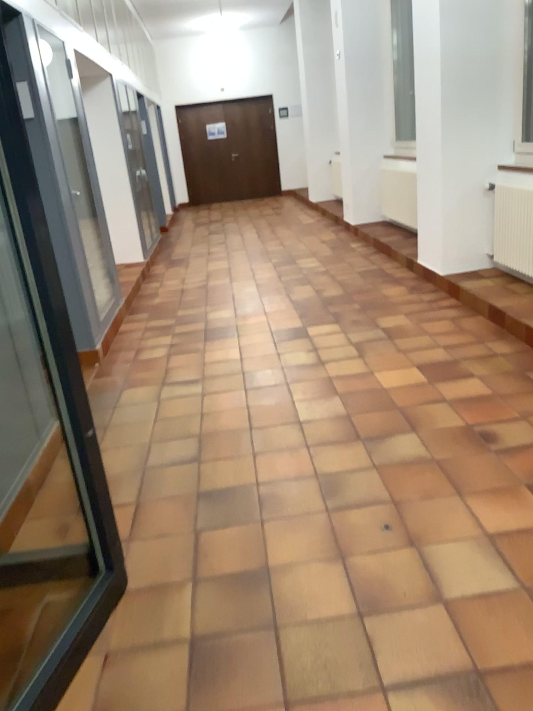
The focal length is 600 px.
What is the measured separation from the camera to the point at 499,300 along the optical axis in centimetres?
422

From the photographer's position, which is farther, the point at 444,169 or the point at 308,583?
the point at 444,169

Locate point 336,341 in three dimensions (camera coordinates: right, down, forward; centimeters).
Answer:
(47, -4, 395)

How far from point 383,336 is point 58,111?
2582 millimetres

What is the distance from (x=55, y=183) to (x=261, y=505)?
8.13ft

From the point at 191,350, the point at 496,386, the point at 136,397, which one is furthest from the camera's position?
the point at 191,350

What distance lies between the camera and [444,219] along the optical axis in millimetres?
4734

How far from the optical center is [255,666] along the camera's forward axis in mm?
1629

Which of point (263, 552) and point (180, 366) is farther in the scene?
point (180, 366)

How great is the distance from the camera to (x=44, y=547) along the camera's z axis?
7.19 feet

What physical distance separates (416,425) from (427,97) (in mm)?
3056

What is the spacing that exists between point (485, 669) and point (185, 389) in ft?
7.59

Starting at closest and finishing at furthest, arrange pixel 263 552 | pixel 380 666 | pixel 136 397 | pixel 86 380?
pixel 380 666
pixel 263 552
pixel 136 397
pixel 86 380

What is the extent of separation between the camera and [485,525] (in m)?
2.05

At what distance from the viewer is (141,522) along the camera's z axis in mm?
2273

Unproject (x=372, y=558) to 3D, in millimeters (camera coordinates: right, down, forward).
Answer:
(348, 687, 1944)

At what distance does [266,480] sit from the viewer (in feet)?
8.11

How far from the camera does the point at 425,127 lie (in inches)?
191

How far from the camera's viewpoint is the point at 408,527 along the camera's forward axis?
2072mm

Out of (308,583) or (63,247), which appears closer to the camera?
(308,583)

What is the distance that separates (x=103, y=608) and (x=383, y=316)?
119 inches

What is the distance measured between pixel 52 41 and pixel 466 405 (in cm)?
338

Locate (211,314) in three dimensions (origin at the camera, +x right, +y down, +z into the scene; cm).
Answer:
(-44, -27, 481)
